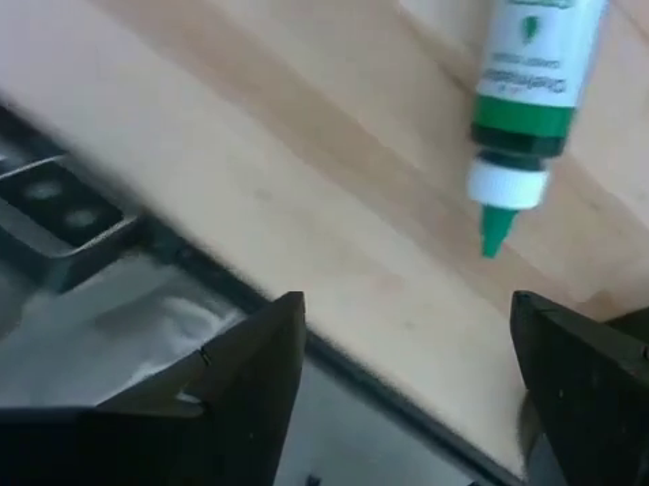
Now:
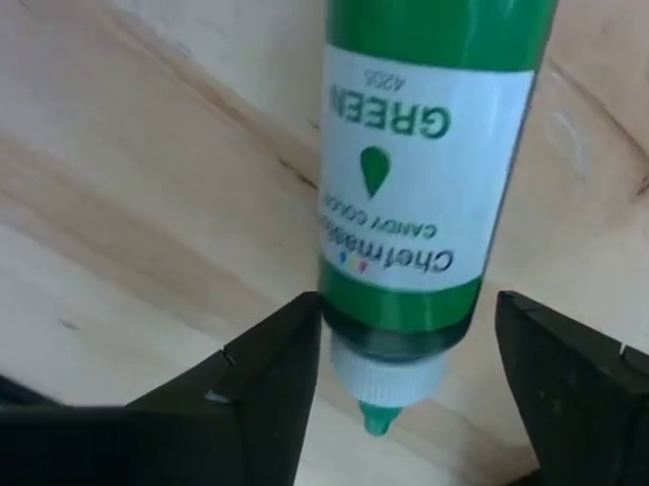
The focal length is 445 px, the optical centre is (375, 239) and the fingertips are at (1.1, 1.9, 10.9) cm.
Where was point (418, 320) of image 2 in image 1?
[541, 127]
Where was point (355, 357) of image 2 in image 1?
[488, 166]
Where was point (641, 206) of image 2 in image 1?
out of view
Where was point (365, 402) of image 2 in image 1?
[490, 204]
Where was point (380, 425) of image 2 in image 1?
[494, 242]
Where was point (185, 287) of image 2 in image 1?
[350, 160]
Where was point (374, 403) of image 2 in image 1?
[498, 204]
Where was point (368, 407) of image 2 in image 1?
[491, 212]
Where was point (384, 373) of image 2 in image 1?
[509, 176]
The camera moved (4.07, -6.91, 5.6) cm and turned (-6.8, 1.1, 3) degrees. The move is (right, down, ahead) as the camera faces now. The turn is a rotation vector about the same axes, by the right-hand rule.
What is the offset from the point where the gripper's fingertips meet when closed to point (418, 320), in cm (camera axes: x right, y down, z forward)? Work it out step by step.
Same point in image 1: (541, 127)
Lens distortion: small
Corrected for the turn = (541, 127) rotated by (6.8, -1.1, -3) degrees = (530, 61)
Shift in y = 61 − 320 = -259 px
Pixels from centre = 61 − 239 = -178 px
Depth = (focal length × move down − pixels from centre × move ahead) / shift = (445 × (-6.91) − (-178) × 5.6) / (-259) = (-3074.95 − (-996.8)) / (-259) = -2078.15 / (-259) = 8.0 cm
Right of the camera = (x − centre x) × depth / focal length = (418 − 375) × 8.0 / 445 = 0.8 cm
Down from the camera = (y − centre y) × depth / focal length = (320 − 239) × 8.0 / 445 = 1.5 cm
Offset = (right, down, depth) − fingertips = (0.8, 1.5, 8.0) − (1.1, 1.9, 10.9) = (-0.3, -0.4, -2.9) cm
Would the fingertips close on that exact spot? maybe
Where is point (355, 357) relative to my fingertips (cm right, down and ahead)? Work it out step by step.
Same point in image 1: (488, 166)
Lens distortion: small
Corrected for the turn = (488, 166) rotated by (6.8, -1.1, -3) degrees = (476, 105)
Shift in y = 105 − 357 = -252 px
Pixels from centre = 105 − 239 = -134 px
Depth = (focal length × move down − pixels from centre × move ahead) / shift = (445 × (-6.91) − (-134) × 5.6) / (-252) = (-3074.95 − (-750.4)) / (-252) = -2324.55 / (-252) = 9.2 cm
Right of the camera = (x − centre x) × depth / focal length = (355 − 375) × 9.2 / 445 = -0.4 cm
Down from the camera = (y − centre y) × depth / focal length = (357 − 239) × 9.2 / 445 = 2.4 cm
Offset = (right, down, depth) − fingertips = (-0.4, 2.4, 9.2) − (1.1, 1.9, 10.9) = (-1.5, 0.5, -1.7) cm
Would the fingertips close on that exact spot? yes
